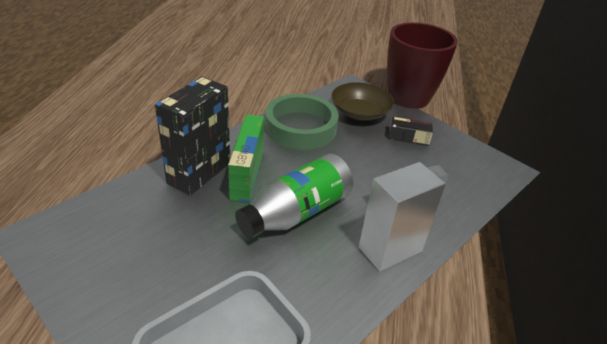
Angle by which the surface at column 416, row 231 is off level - 90°
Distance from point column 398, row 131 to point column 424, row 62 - 99 mm
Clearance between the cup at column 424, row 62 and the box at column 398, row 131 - 57 mm
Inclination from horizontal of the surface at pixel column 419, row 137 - 90°
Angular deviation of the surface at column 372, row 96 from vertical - 47°
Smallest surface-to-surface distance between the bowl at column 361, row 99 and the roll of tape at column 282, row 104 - 5 mm
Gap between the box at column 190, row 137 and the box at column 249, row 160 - 13 mm
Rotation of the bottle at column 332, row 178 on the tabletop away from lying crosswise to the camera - 41°
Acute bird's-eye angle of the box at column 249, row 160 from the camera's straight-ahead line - 2°
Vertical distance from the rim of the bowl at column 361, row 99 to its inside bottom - 18 mm
